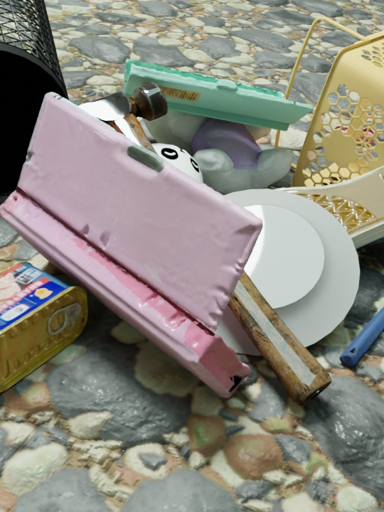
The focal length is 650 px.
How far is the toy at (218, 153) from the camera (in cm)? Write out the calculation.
Edge pixels: (167, 112), (272, 184)
Physical size ~ 14.9 cm
Apparent size = sqrt((272 - 167)**2 + (184 - 112)**2) = 127 px
Distance = focal length * physical size / apparent size = 650 * 14.9 / 127 = 76.3 cm
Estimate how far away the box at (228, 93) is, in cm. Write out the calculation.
Edge pixels: (124, 78), (303, 116)
Physical size ~ 19.4 cm
Apparent size = sqrt((303 - 124)**2 + (116 - 78)**2) = 183 px
Distance = focal length * physical size / apparent size = 650 * 19.4 / 183 = 68.9 cm
